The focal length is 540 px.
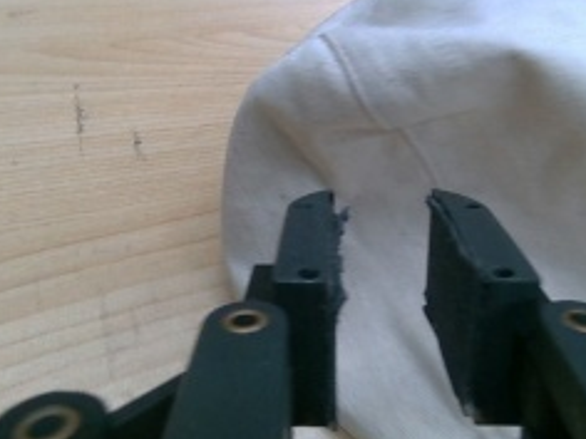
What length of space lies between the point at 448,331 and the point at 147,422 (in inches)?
1.91

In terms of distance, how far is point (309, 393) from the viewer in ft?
0.258

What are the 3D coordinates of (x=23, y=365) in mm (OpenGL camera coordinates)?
(-79, -43, -164)

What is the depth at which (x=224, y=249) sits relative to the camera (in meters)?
0.176

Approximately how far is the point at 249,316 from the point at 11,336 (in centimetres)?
12.6

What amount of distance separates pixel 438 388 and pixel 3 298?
137 mm

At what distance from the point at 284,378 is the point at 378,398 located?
0.106m

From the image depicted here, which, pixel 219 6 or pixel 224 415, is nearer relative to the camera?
pixel 224 415

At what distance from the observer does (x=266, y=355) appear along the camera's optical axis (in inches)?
2.56

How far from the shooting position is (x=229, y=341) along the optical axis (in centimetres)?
6.8

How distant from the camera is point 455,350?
0.276ft

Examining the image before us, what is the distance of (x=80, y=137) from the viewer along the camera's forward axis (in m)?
0.215

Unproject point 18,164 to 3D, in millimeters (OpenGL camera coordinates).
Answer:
(-101, 20, -204)

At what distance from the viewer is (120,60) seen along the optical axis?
0.243 m

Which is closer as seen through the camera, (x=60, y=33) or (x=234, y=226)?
(x=234, y=226)

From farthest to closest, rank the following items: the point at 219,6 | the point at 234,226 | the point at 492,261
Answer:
the point at 219,6 > the point at 234,226 > the point at 492,261

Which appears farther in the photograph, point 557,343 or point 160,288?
point 160,288

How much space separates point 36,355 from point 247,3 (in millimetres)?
199

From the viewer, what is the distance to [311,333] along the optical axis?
77 millimetres

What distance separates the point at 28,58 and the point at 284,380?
0.226m

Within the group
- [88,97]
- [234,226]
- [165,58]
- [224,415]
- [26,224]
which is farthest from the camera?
[165,58]

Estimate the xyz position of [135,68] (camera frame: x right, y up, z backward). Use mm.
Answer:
(-70, 68, -241)

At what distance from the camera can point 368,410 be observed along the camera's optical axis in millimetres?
157
